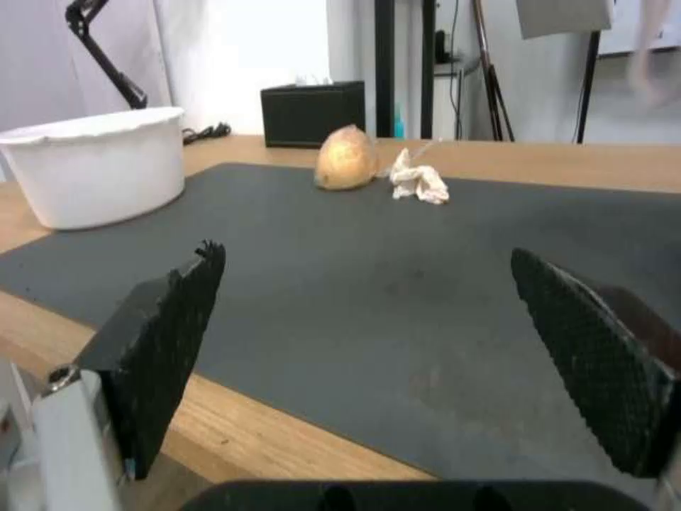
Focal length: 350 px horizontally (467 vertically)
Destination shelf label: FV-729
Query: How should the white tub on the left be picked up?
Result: It should be grasped gently by its rim and kept level while it is lifted.
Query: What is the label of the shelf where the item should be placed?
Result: FV-729
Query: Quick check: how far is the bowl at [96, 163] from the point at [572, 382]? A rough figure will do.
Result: ~494 millimetres
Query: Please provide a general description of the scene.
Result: A wooden table is partly covered by a dark grey mat, with a white tub at the left and a black box towards the back. A rounded, tan, onion-like item and a crumpled white piece of material rest near the far edge of the mat. Stands and pale walls are visible in the background.
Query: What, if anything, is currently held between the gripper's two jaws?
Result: Nothing
